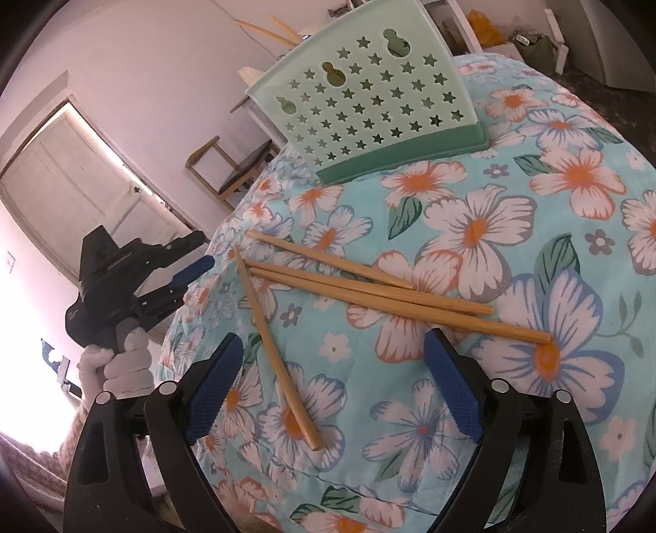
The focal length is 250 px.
What's the z-distance of point (x=172, y=221) from the camera?
Answer: The photo places point (x=172, y=221) at a depth of 156.3 centimeters.
Which is farther from the spot the photo was taken from, point (x=296, y=294) or point (x=525, y=301)?
Answer: Between point (x=296, y=294) and point (x=525, y=301), the one lying at greater depth is point (x=296, y=294).
Give me the range from the camera to point (x=465, y=169).
Answer: Measured from the camera, point (x=465, y=169) is 15.4 centimeters away.
From the viewpoint of this shot, is point (x=378, y=280) under 40 centimeters away?
Answer: Yes
From the camera, how far is point (x=398, y=186)?
Answer: Along the camera's viewing axis, point (x=398, y=186) is 18.7 centimeters out.
If you stretched a string from point (x=465, y=169) straight to point (x=172, y=221), how long would it be?
Answer: The real-world distance between point (x=465, y=169) and point (x=172, y=221) is approximately 194.0 centimeters.
